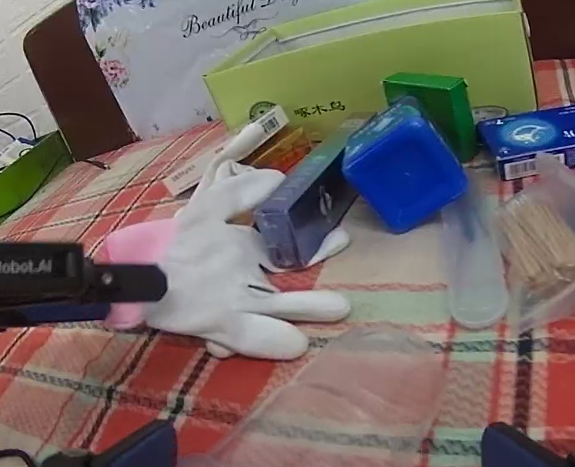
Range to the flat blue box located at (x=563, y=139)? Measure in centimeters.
28.0 centimeters
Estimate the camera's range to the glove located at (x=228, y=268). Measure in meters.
0.269 meters
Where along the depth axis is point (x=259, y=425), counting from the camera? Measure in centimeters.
19.9 centimeters
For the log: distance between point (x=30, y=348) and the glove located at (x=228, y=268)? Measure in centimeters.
18.7 centimeters
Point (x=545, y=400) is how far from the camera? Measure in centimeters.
15.9 centimeters
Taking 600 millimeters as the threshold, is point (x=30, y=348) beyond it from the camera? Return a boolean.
False
